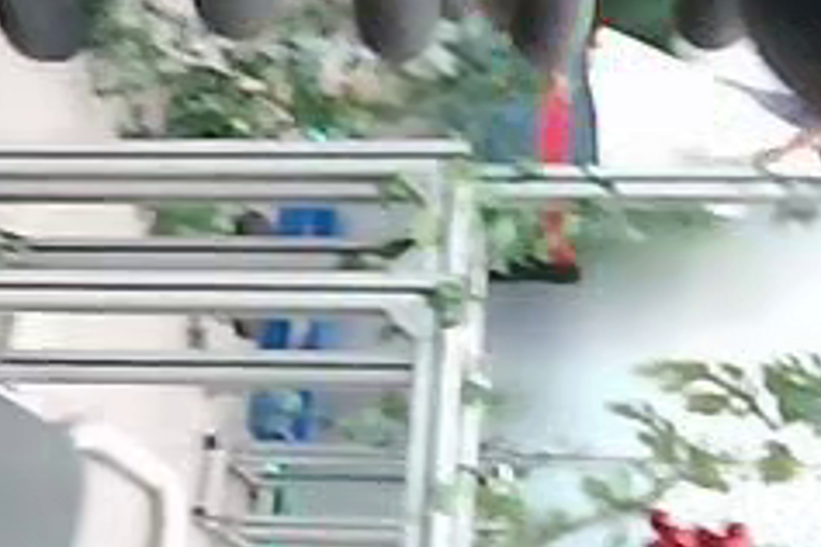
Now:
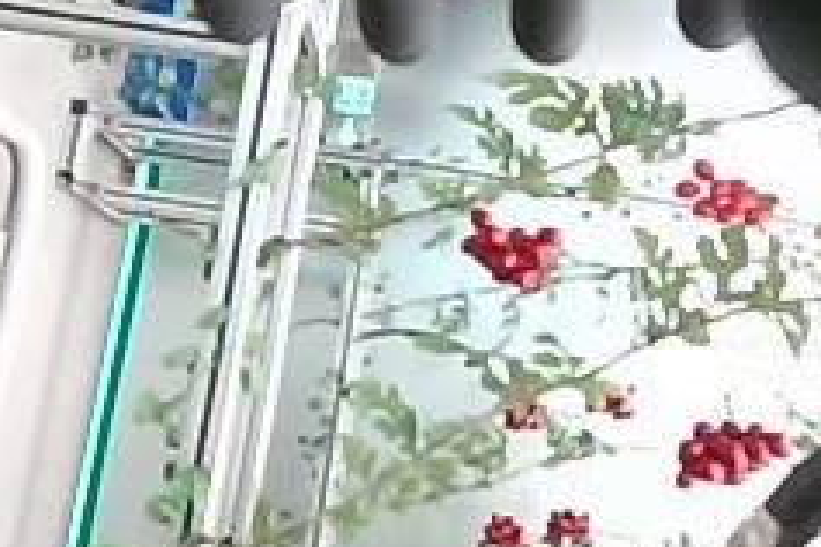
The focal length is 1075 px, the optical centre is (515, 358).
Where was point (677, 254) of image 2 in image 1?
out of view
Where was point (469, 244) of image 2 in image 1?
out of view
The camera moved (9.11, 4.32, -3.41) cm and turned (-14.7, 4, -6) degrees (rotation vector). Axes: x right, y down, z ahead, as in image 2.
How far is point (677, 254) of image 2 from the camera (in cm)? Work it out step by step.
Same point in image 1: out of view, so can't triangulate
Estimated depth ≈ 94.6 cm
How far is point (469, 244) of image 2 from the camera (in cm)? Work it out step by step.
Same point in image 1: out of view, so can't triangulate
Estimated depth ≈ 95.7 cm
